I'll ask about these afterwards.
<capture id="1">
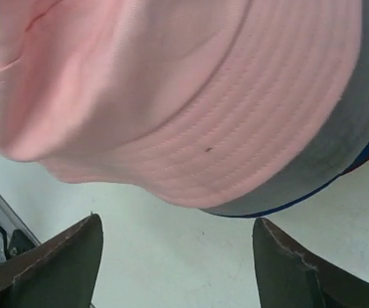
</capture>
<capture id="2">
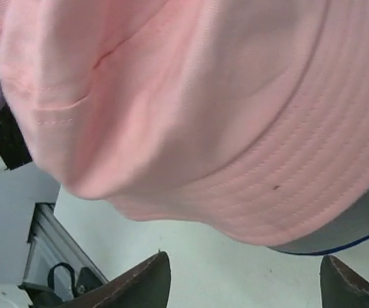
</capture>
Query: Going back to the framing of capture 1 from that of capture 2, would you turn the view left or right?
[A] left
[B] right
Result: [B]
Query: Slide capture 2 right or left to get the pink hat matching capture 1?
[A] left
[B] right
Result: [A]
